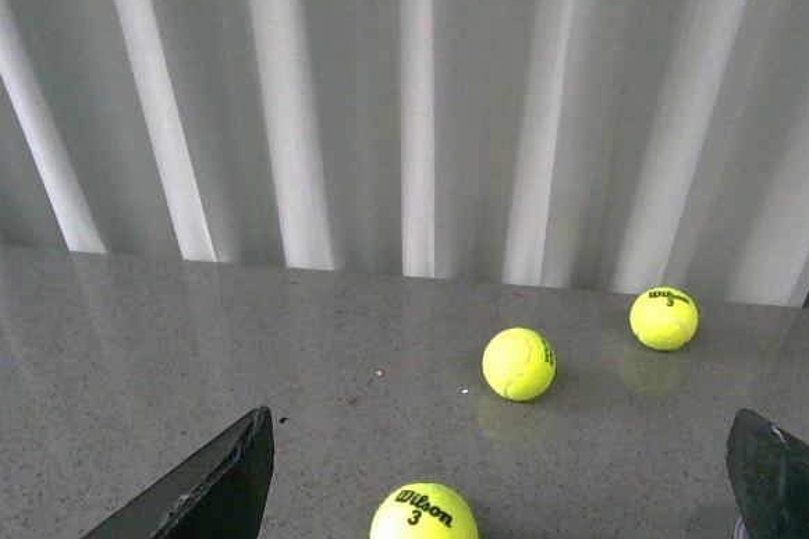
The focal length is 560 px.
Q: Looking at this frame, how far are the fingertips from the yellow ball at pixel (518, 355)?
A: Around 39.3 centimeters.
